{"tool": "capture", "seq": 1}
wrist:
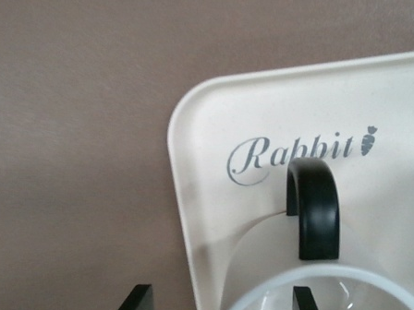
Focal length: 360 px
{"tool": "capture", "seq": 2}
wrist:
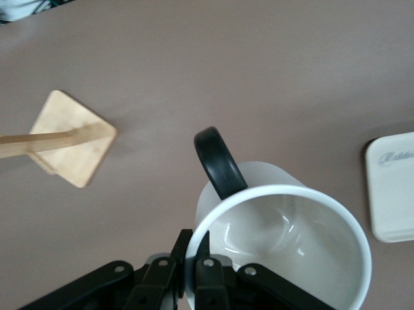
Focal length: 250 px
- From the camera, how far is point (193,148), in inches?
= 20.8
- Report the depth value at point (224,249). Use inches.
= 8.1
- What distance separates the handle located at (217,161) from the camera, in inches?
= 4.9
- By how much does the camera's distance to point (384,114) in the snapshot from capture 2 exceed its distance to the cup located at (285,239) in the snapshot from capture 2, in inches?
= 11.3
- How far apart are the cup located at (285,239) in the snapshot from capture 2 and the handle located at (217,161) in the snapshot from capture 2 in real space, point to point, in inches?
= 4.6
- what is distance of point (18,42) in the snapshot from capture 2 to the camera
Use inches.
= 20.7
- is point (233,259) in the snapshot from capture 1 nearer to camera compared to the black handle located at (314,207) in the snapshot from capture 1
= no
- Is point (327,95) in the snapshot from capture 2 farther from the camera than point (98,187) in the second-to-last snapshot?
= yes
